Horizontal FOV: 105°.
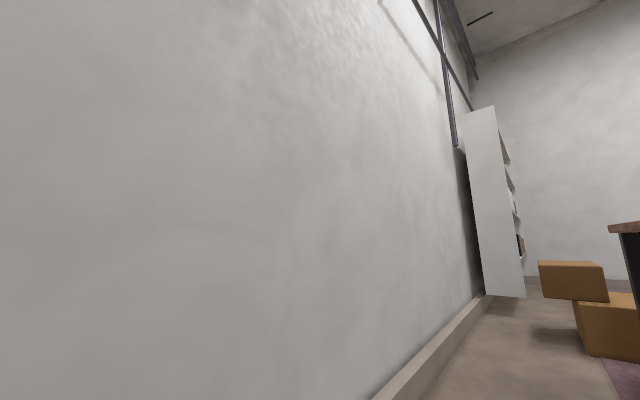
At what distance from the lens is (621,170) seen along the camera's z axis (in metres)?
3.250

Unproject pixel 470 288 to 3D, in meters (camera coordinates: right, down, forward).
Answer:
(1.505, 0.885, 2.458)

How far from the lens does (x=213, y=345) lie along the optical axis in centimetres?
54.9

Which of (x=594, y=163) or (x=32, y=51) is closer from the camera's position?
(x=32, y=51)

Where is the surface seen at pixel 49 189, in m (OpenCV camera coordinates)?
(-0.434, -0.017, 0.394)

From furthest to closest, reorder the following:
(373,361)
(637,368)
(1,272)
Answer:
(637,368), (373,361), (1,272)

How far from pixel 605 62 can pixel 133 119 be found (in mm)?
5581

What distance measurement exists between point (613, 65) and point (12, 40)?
18.657 ft

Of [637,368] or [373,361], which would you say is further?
[637,368]

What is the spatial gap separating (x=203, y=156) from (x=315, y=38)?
758 mm

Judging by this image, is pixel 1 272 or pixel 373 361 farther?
pixel 373 361

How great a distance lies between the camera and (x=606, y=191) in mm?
3317

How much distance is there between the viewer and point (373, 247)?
3.731 feet

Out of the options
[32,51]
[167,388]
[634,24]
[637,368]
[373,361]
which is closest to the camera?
[32,51]

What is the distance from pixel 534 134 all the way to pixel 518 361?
12.654 ft

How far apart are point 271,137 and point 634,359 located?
223.2 cm

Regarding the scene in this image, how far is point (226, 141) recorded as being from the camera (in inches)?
25.37

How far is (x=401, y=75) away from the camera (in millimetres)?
1783

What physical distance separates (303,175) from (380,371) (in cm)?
88.6

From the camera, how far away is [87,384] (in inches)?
15.58

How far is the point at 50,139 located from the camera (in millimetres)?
403

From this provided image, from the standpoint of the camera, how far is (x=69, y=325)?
1.279 ft

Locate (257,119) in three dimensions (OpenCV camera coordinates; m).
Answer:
(-0.186, -0.240, 0.732)
